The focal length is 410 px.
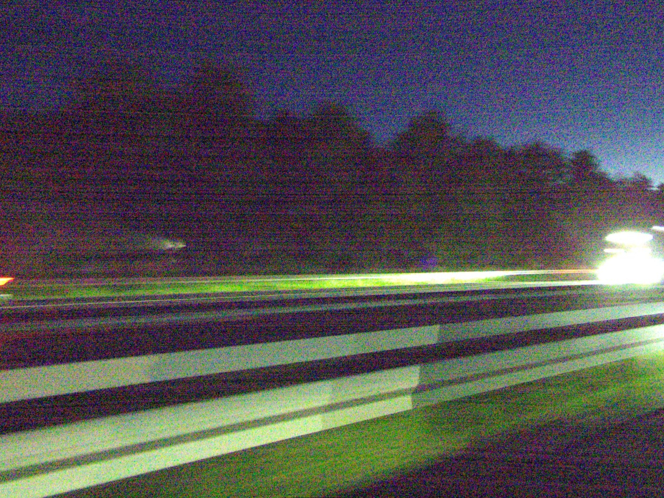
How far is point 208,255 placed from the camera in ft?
83.4

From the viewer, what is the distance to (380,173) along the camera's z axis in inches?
1326

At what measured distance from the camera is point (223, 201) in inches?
1024

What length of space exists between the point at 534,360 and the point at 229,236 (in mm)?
24165

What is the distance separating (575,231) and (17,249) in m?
51.5

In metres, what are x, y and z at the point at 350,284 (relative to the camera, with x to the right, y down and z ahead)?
(1.15, 2.14, 25.88)

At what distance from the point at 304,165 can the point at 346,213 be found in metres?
5.04

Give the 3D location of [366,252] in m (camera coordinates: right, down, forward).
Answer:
(2.61, 0.27, 31.59)

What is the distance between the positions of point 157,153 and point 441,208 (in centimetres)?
2404

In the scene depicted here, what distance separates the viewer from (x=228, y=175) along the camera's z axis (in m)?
26.6

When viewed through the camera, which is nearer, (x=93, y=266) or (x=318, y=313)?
(x=318, y=313)

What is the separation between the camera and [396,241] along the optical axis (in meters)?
33.6

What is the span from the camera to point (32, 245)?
20.5m

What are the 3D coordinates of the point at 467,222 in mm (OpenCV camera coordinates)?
(12573, -2352, 38250)

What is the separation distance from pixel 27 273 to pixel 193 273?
571 inches

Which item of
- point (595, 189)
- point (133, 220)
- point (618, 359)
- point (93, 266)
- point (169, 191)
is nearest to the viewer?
point (618, 359)

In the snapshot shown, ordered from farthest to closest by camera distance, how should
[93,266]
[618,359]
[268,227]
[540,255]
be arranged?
[540,255], [268,227], [93,266], [618,359]

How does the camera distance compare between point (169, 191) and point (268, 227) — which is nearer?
point (169, 191)

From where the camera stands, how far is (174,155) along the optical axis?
26.3 m

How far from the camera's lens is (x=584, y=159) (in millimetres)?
48993

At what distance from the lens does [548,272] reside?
37099mm

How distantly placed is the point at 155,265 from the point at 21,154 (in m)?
9.40

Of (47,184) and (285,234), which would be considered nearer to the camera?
(47,184)
